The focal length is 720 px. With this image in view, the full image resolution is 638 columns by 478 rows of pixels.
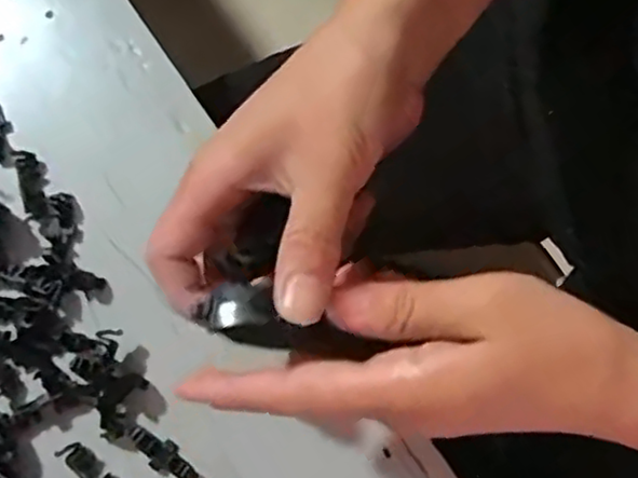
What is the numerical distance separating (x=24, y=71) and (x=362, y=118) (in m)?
0.21

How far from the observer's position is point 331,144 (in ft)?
0.79

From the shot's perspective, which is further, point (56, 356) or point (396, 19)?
point (56, 356)

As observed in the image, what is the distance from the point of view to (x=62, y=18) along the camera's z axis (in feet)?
1.23

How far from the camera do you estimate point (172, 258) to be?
26.7 cm

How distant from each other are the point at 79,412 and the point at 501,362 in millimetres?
199

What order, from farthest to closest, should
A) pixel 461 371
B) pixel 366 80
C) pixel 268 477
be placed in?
pixel 268 477 → pixel 366 80 → pixel 461 371

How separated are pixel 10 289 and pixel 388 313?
19.4 cm

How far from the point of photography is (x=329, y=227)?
0.24 metres

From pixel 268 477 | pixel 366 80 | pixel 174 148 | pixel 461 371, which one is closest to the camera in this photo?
pixel 461 371

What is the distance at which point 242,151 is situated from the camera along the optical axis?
0.26 meters

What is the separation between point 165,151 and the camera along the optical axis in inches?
13.86

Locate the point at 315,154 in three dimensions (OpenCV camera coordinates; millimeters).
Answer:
(-1, -28, 241)

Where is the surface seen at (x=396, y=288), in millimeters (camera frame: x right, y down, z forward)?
(26, 17, 240)

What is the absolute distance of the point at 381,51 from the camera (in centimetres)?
25.0

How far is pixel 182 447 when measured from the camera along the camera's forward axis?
0.32 m

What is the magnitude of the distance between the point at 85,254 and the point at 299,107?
5.85 inches

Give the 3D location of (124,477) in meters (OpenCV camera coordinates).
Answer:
(-0.086, 0.105, 0.317)

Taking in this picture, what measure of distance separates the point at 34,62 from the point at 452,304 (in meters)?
0.26

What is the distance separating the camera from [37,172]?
351 mm

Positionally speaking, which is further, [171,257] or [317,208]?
[171,257]

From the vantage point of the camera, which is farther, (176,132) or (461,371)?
(176,132)
